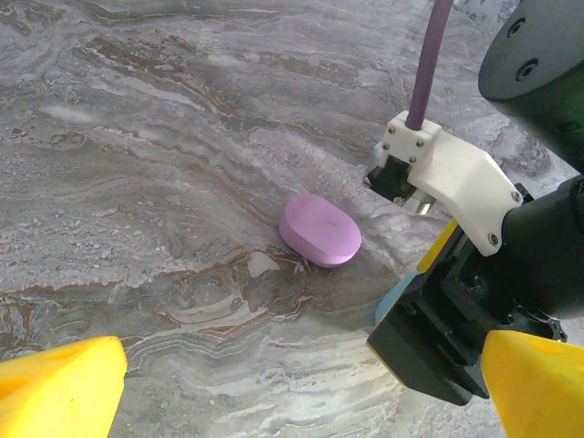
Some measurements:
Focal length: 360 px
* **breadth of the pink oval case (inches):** 2
